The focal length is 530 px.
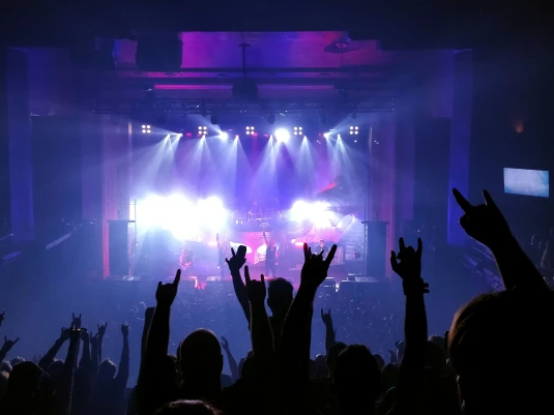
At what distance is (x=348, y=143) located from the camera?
21.7 metres

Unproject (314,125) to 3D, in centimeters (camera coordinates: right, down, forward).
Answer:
(129, -285, 1858)

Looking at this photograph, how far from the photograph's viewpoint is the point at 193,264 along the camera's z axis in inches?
692

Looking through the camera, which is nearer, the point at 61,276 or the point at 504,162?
the point at 504,162

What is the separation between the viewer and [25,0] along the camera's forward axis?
888cm

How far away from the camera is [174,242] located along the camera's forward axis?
19.2 m

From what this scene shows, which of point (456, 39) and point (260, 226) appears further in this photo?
point (260, 226)

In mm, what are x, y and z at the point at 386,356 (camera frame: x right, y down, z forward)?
(1875, 2556, 9146)

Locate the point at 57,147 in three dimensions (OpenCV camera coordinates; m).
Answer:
(-6.39, -1.75, 15.12)

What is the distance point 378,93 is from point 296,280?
6060 mm

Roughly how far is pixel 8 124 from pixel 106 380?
9247 millimetres

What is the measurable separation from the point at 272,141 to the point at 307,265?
2146 cm

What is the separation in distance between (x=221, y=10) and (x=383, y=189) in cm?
1012

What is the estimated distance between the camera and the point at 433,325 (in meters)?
11.5

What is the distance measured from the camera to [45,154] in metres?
14.7

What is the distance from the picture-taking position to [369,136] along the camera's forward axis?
19.8 metres

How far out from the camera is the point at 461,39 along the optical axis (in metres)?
9.76

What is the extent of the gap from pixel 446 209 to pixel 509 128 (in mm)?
3242

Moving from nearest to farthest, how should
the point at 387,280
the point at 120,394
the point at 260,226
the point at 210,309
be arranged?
the point at 120,394
the point at 210,309
the point at 387,280
the point at 260,226

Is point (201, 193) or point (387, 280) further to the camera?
point (201, 193)

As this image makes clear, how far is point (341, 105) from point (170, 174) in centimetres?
1146

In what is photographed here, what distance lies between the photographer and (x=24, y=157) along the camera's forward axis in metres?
13.3

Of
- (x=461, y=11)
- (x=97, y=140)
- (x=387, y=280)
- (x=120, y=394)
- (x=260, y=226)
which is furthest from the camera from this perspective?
(x=260, y=226)
